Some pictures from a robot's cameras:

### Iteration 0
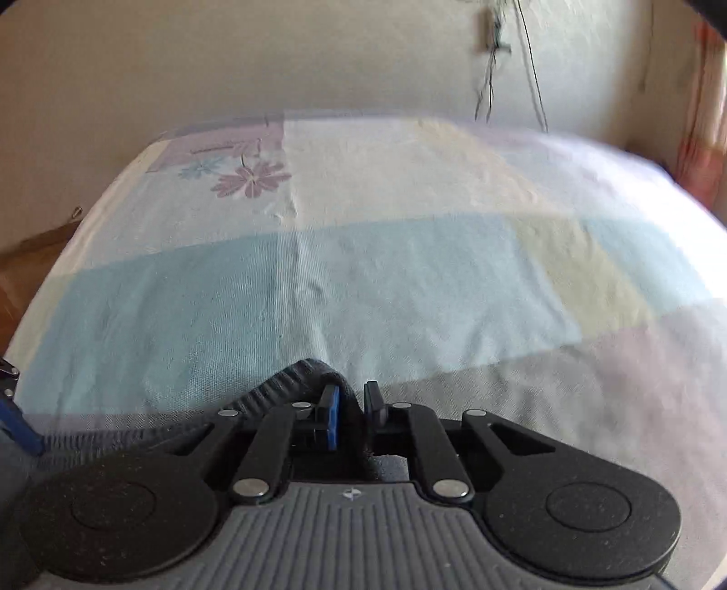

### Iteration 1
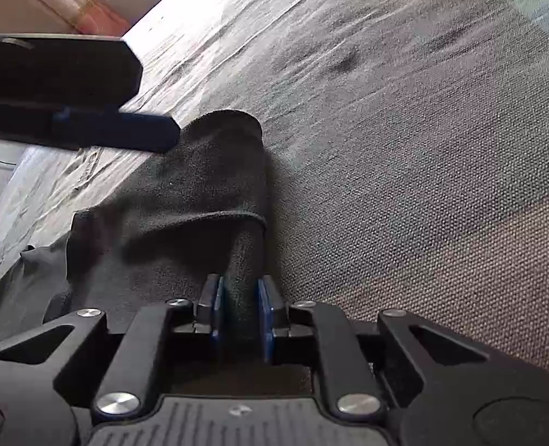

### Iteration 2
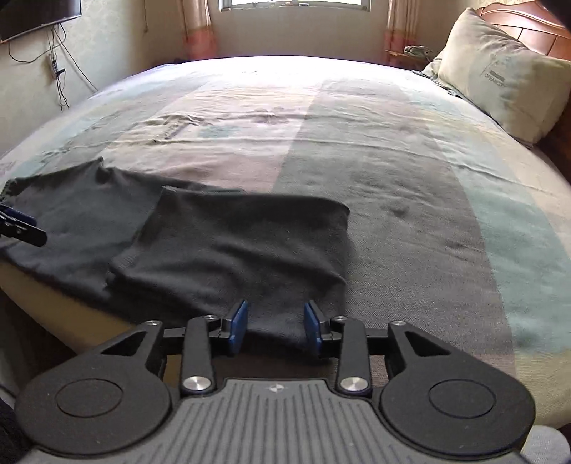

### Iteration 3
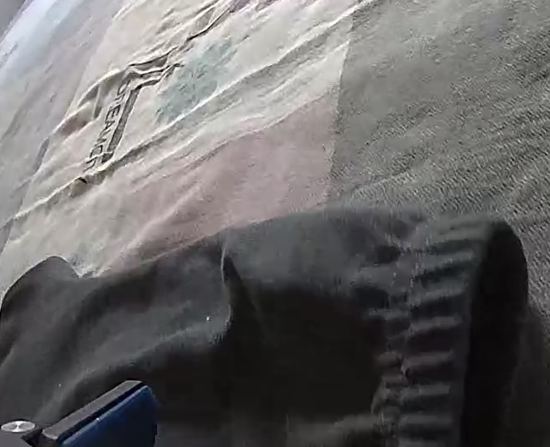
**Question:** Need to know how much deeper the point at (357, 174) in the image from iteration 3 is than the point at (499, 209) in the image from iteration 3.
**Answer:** 55 mm

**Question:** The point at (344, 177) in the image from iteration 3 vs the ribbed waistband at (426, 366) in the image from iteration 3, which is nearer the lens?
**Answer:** The ribbed waistband at (426, 366) in the image from iteration 3

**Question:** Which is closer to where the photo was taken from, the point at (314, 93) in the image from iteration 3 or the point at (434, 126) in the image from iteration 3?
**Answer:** The point at (434, 126) in the image from iteration 3

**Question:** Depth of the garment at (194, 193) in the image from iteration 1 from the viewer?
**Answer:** 210 mm

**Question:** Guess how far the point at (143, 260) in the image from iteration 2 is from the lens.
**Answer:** 196 mm

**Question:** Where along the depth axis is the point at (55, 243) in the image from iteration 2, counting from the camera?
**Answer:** 228 mm

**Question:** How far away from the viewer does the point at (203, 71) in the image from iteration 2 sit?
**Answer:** 909 mm

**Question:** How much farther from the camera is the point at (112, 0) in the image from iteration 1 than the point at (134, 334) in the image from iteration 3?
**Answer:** 2082 mm

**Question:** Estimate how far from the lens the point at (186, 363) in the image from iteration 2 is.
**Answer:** 64 mm

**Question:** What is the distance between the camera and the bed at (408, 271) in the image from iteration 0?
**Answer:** 276 mm

